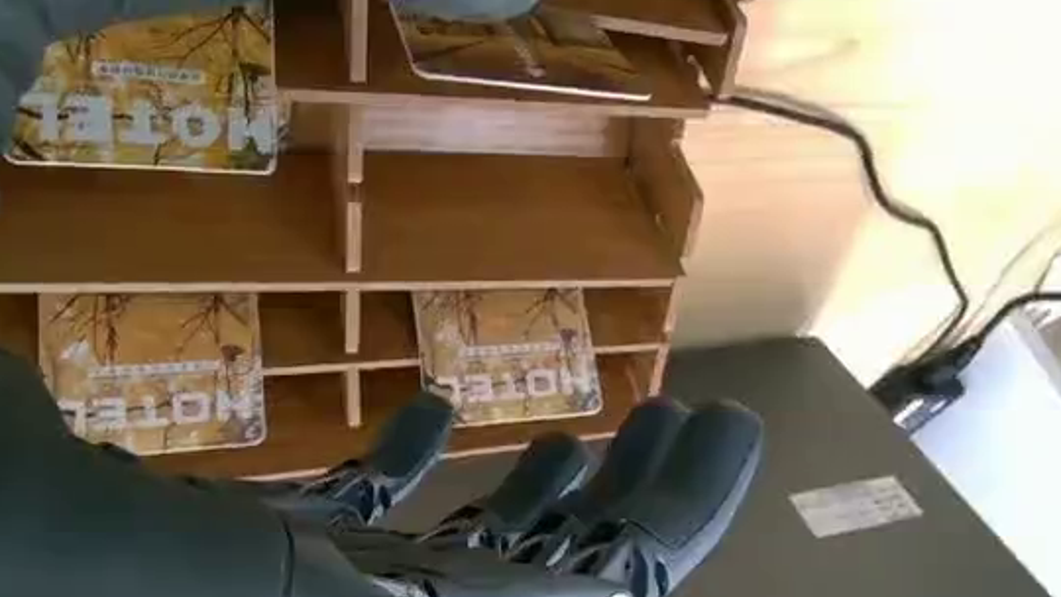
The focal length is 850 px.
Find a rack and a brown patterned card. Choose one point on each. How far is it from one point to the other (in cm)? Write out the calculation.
Rack: pixel (448, 185), depth ≈ 26.3 cm
Brown patterned card: pixel (502, 338), depth ≈ 25.8 cm
Gap across the image ≈ 5.0 cm
Depth gap = 26.3 - 25.8 = 0.5 cm
Total distance = √(gap across the image² + depth gap²) = √(5.0² + 0.5²) = 5.0 cm
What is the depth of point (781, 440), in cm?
47.0
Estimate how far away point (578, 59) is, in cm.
19.9
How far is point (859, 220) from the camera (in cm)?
46.5
